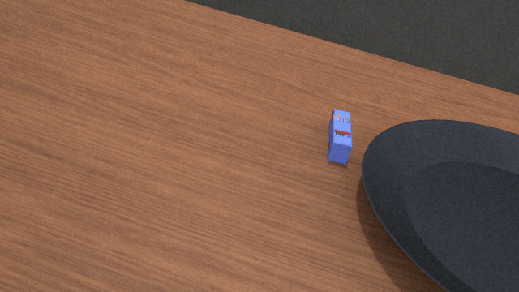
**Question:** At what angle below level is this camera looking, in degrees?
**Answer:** Approx. 33 deg

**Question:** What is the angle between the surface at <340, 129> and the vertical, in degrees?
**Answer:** Approx. 90 deg

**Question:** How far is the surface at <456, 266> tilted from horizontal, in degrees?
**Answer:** Approx. 0 deg

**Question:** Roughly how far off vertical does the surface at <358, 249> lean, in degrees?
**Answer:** Approx. 90 deg

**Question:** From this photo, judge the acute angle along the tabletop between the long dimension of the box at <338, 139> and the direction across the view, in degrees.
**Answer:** Approx. 82 deg

